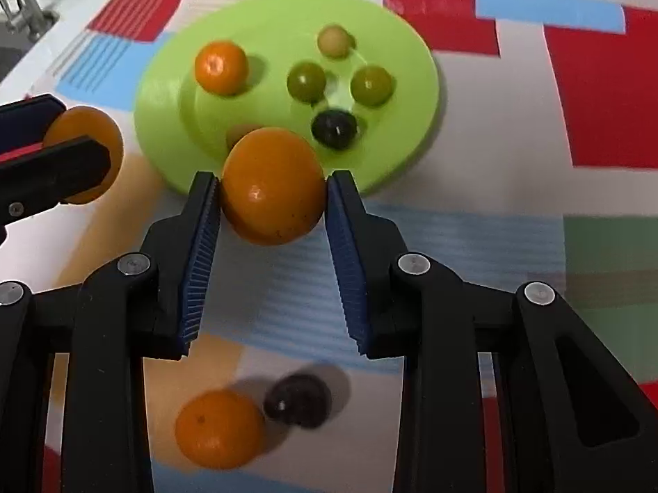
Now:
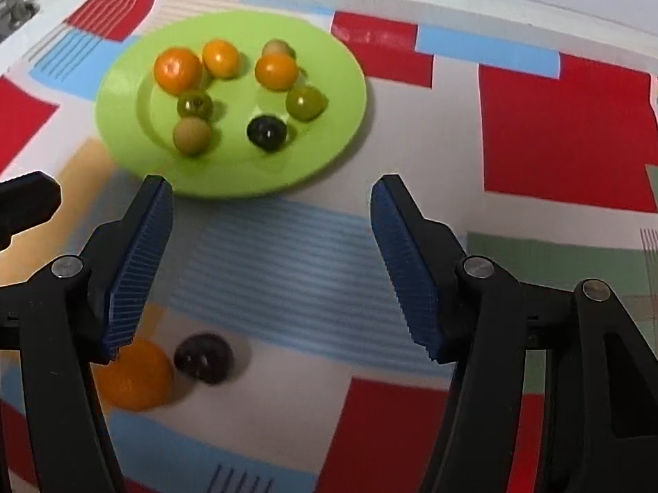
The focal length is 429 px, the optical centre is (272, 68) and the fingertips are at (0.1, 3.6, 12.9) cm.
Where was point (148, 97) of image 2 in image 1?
[192, 101]
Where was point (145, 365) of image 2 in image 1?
[233, 422]
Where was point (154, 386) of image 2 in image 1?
[245, 442]
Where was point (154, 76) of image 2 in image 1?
[196, 77]
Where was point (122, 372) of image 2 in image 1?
[207, 430]
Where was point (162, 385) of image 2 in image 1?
[254, 438]
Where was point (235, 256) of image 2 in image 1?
[318, 277]
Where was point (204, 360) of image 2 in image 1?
[299, 405]
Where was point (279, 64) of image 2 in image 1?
[337, 49]
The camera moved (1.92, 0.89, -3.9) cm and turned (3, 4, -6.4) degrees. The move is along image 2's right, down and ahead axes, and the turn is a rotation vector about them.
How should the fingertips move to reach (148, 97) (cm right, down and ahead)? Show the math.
Match in image 1: (192, 101)
Lens distortion: small
Corrected for the turn = (192, 101) rotated by (-3, -4, 6.4) degrees = (156, 113)
Parallax in y = 113 - 97 = 16 px
Pixels from centre = 113 - 68 = 45 px
Depth = (focal length * move down - pixels from centre * move ahead) / parallax = (429 * 0.89 - 45 * (-3.9)) / 16 = (381.81 - (-175.5)) / 16 = 557.31 / 16 = 34.8 cm
Right of the camera ≈ -10.4 cm
Down from the camera ≈ 2.5 cm
Offset = (right, down, depth) - fingertips = (-10.4, 2.5, 34.8) - (0.1, 3.6, 12.9) = (-10.5, -1.1, 21.9) cm
Is that point where the fingertips would close? no
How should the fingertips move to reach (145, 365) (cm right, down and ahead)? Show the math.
Match in image 1: (233, 422)
Lens distortion: too large to triangulate
Estimated depth ≈ 16.2 cm
Right of the camera ≈ -6.1 cm
Down from the camera ≈ 14.2 cm
Offset = (right, down, depth) - fingertips = (-6.1, 14.2, 16.2) - (0.1, 3.6, 12.9) = (-6.2, 10.6, 3.3) cm
Is that point where the fingertips would close? no
